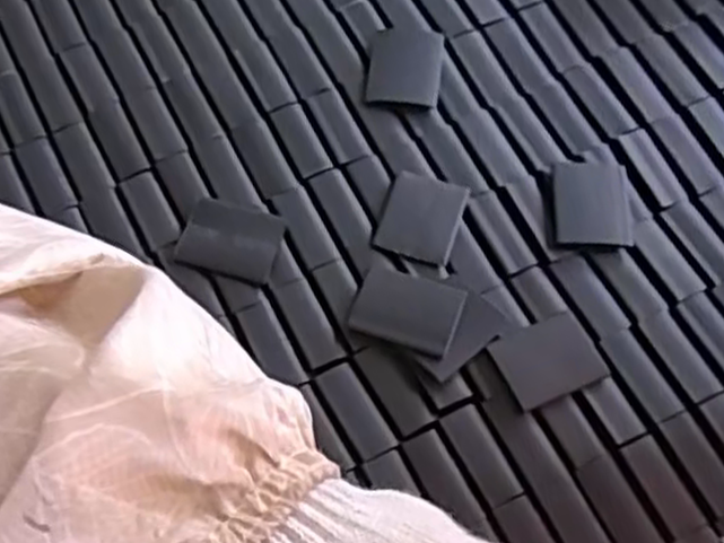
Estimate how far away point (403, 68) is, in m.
0.320
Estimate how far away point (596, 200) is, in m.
0.299
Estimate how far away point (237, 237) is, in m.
0.299
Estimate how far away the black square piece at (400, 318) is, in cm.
28.8
